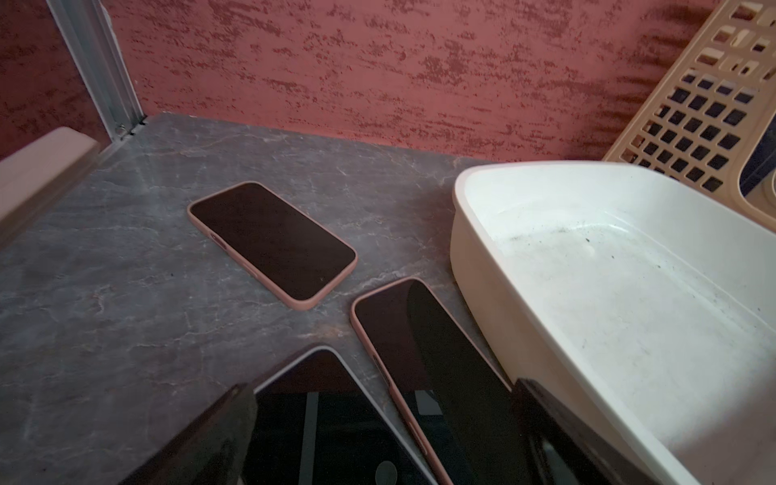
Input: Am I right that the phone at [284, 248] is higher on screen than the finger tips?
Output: yes
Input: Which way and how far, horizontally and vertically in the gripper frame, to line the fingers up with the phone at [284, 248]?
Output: 8.8 centimetres to the left, 2.4 centimetres down
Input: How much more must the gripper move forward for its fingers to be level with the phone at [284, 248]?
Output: 14.5 centimetres
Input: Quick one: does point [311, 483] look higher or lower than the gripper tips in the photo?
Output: lower
